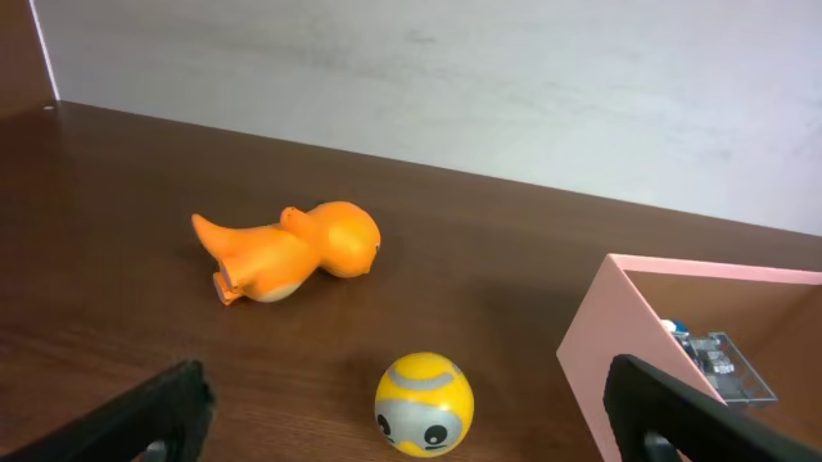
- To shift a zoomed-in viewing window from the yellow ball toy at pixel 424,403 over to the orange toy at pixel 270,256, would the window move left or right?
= left
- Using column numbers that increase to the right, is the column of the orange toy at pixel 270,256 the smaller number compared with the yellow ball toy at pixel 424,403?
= yes
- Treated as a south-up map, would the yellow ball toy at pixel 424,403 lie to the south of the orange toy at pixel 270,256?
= no
